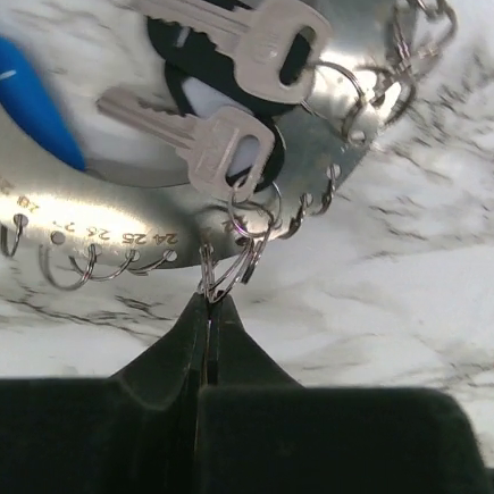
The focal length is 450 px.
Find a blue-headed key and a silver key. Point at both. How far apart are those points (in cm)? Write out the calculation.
Blue-headed key: pixel (14, 80), depth ~ 12.3 cm
Silver key: pixel (256, 38), depth ~ 11.8 cm
Gap in the image plane ~ 6.8 cm
Depth gap = 12.3 - 11.8 = 0.5 cm
Distance = sqrt(gap in the image plane**2 + depth gap**2) = sqrt(6.8**2 + 0.5**2) = 6.8 cm
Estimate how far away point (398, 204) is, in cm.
16.5
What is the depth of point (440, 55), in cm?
13.5
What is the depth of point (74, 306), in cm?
17.6
